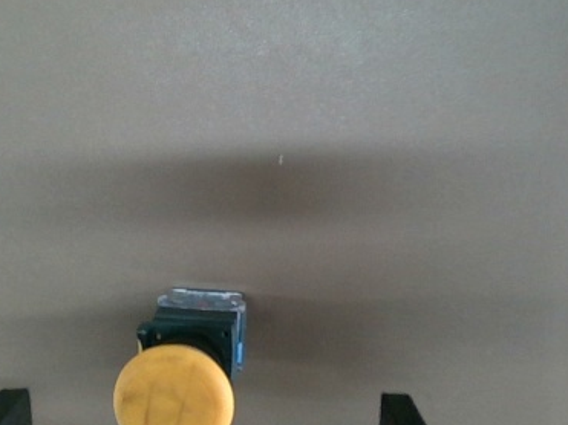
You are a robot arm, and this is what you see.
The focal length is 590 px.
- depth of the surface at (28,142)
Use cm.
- ~25.0 cm.
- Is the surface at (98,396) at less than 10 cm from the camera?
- No.
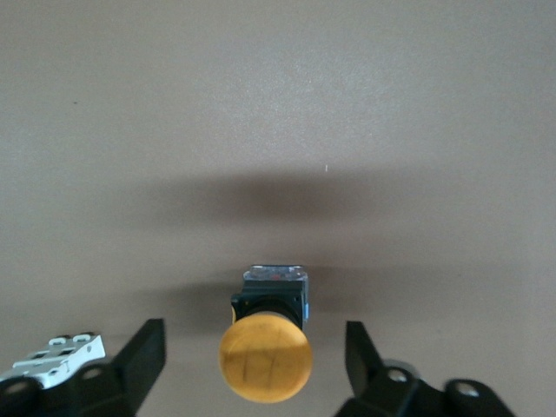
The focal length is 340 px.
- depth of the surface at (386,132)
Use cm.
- ~19.2 cm.
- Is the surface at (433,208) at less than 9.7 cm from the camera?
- No.
